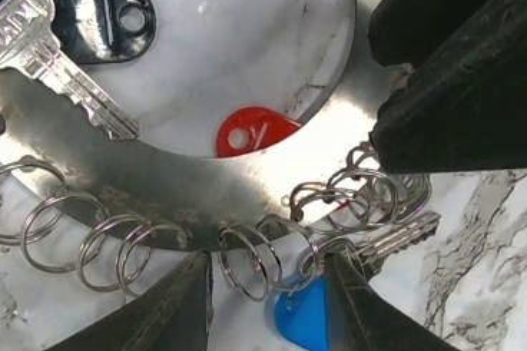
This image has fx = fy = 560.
(1) What size is the red tag at x=252, y=128 along its longest edge? I need it in inches. Digits only.
Solution: 0.9
(2) Between the silver key at x=15, y=37 and the blue tag at x=301, y=324, which is at greater depth?
Solution: blue tag
(3) Is the red tag at x=252, y=128 small enough across to fit a 0.96 inches opening? Answer yes or no.
Solution: Yes
(4) What's the distance to the red tag at x=252, y=128 from the camera position? I need it in inches. Digits only.
Solution: 6.5
(5) What is the direct line distance between the blue tag at x=301, y=324 and the red tag at x=252, y=128? I need it in inches. Digits only.
Solution: 2.5
